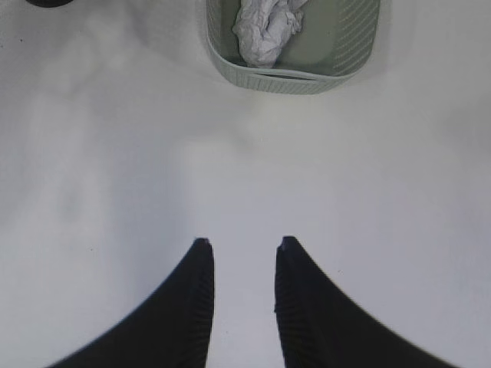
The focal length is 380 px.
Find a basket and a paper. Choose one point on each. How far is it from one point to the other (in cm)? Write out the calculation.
Basket: pixel (337, 65), depth ≈ 39.8 cm
Paper: pixel (265, 27), depth ≈ 37.7 cm
Offset across the image ≈ 8.4 cm
Depth offset = 39.8 - 37.7 = 2.1 cm
Straight-line distance = √(offset across the image² + depth offset²) = √(8.4² + 2.1²) = 8.7 cm
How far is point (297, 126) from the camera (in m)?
0.413
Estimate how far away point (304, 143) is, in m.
0.411
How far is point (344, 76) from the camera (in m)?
0.324
